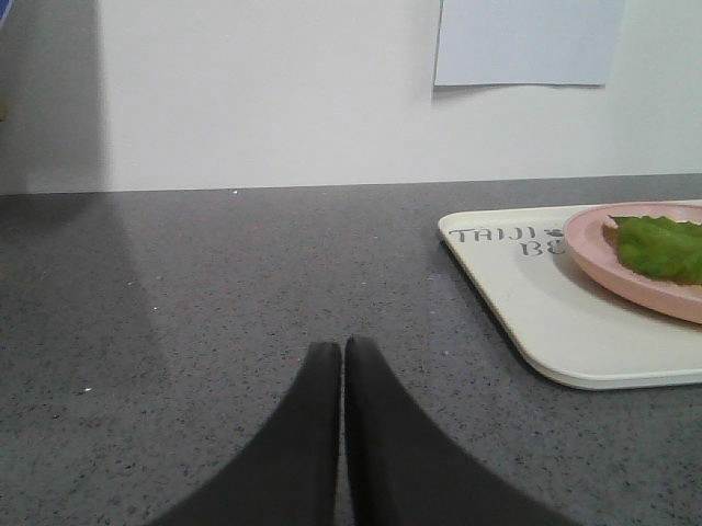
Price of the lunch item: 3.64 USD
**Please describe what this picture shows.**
The picture shows a dark speckled surface against a pale wall, with a cream tray holding a pink plate of food topped with something leafy and green on the right, and dark gripper fingers at the bottom.

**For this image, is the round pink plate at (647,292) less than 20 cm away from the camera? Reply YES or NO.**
NO

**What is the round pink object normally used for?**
It is a plate, which is normally used for serving or holding food.

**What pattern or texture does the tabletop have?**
The tabletop has a fine speckled pattern.

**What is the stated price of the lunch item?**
The stated price of the lunch item is 3.64 USD.

